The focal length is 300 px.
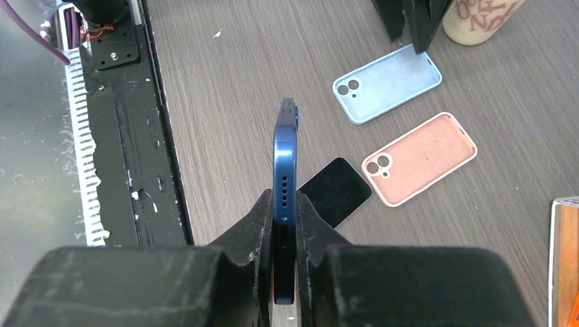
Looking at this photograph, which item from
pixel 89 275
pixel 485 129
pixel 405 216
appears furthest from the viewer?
pixel 485 129

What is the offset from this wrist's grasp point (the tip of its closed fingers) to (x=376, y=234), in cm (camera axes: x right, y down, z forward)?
(11.5, 7.4, 23.6)

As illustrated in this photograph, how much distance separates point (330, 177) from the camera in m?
0.397

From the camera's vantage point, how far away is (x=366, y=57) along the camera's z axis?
448 mm

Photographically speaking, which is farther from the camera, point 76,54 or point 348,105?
point 76,54

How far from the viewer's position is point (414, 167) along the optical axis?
402 millimetres

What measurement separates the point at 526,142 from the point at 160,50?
55.6 centimetres

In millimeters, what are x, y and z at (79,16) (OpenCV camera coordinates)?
(-347, -243, 479)

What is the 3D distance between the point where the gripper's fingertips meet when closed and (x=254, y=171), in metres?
0.265

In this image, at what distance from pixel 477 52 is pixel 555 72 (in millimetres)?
114

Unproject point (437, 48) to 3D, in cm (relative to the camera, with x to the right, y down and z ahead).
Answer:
(22.4, -17.7, 44.8)

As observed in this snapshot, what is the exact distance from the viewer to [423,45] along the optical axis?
1.213ft

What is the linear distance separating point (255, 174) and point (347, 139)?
0.450ft

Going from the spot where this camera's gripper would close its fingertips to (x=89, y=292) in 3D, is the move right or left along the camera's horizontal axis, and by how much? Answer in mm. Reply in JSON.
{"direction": "left", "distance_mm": 18}

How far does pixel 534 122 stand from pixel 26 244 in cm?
71.9

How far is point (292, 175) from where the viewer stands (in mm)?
95

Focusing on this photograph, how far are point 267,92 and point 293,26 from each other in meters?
0.121

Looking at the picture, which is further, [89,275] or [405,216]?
[405,216]

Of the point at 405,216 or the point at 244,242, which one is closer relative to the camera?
the point at 244,242

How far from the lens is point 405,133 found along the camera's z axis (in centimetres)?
41.7

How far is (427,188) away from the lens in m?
0.397

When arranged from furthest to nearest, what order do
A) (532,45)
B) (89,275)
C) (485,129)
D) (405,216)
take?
(532,45), (485,129), (405,216), (89,275)

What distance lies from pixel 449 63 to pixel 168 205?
1.505ft

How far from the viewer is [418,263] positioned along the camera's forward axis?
3.3cm

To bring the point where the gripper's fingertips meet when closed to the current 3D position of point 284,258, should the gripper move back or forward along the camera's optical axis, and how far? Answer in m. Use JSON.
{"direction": "back", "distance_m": 0.048}

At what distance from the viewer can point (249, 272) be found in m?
0.061

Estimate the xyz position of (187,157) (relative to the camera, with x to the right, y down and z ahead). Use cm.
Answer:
(-14.7, -1.0, 41.7)
